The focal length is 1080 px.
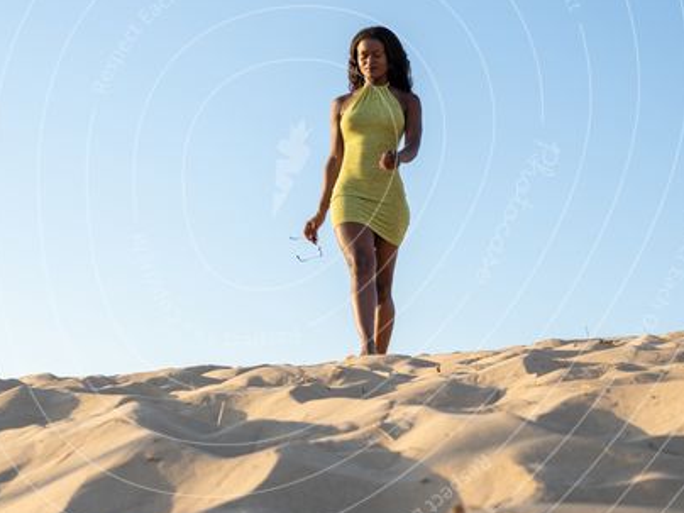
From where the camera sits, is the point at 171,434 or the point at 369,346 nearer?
the point at 171,434

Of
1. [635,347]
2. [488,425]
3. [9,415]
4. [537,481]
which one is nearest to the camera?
[537,481]

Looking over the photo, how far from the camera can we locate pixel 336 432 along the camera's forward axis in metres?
3.35

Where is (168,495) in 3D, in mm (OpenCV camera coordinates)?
(-446, 611, 2767)

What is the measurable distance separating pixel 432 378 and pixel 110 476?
5.21 feet

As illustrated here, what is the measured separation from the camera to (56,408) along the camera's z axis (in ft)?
13.2

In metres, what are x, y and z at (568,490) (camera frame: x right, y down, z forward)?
(0.52, 0.54, 2.54)

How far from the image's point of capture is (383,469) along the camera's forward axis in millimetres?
2882

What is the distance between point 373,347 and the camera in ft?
21.4

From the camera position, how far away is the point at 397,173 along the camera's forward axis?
6.88 meters

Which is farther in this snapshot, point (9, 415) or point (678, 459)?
point (9, 415)

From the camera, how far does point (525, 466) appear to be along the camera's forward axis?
8.80 feet

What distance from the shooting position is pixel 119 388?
475cm

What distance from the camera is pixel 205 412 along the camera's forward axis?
3861 mm

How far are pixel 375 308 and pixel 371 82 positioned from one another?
1.52 meters

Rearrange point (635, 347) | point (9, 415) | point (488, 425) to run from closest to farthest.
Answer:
1. point (488, 425)
2. point (9, 415)
3. point (635, 347)

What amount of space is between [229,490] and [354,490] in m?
0.32

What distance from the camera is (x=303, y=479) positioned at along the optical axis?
277 cm

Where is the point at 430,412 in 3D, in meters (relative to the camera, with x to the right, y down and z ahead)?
(0.27, 0.48, 3.35)

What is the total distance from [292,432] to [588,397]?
3.07 ft

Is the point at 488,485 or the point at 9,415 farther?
the point at 9,415

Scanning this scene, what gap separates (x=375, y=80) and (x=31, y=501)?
4651 mm

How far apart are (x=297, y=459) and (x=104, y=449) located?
23.8 inches
